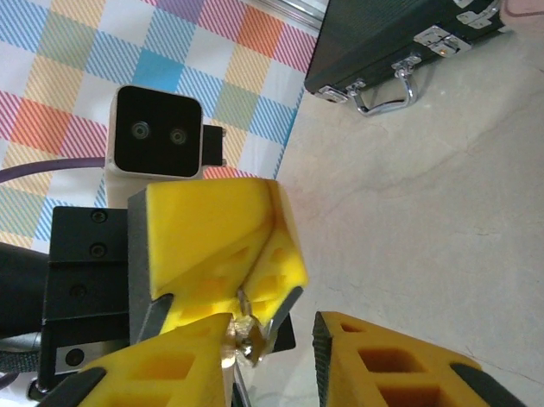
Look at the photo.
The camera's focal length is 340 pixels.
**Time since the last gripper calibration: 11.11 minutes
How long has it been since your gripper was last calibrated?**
It has been 11.11 minutes since the last gripper calibration.

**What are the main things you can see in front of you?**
Yellow gripper fingers, a camera-like device, a checkered cloth, a dark case with a metal handle

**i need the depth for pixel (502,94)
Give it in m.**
0.251 m.

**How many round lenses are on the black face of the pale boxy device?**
Two lenses

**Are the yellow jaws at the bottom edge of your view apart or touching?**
The jaws are apart, with a gap between them.

